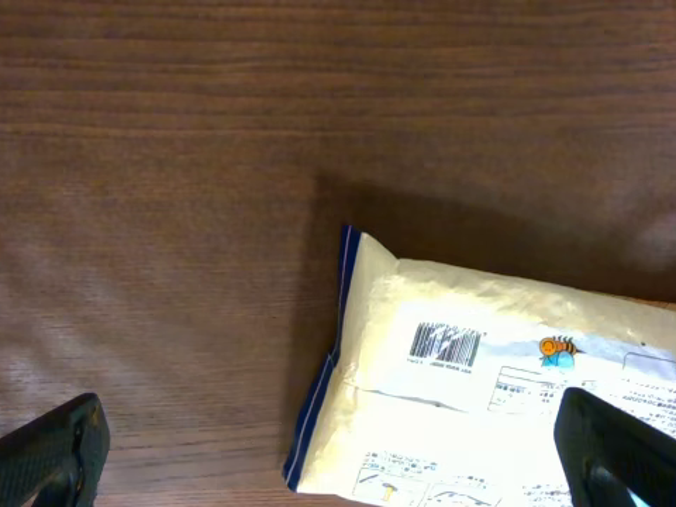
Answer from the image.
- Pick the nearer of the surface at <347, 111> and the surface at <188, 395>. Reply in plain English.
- It looks like the surface at <347, 111> is nearer.
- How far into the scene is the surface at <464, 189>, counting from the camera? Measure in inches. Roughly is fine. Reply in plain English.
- The surface at <464, 189> sits about 7 inches away.
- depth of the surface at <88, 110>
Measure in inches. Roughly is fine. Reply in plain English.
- I'd estimate 7 inches.
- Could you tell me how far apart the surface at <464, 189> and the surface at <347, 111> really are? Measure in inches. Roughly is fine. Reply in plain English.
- Best guess: 2 inches.
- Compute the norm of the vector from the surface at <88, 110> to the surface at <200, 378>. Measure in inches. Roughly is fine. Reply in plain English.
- Approximately 5 inches.
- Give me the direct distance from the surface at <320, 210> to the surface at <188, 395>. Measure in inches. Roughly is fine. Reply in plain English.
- Estimated: 4 inches.
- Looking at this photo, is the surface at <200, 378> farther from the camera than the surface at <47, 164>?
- yes
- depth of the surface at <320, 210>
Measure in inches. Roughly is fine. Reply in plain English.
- Somewhere near 7 inches.
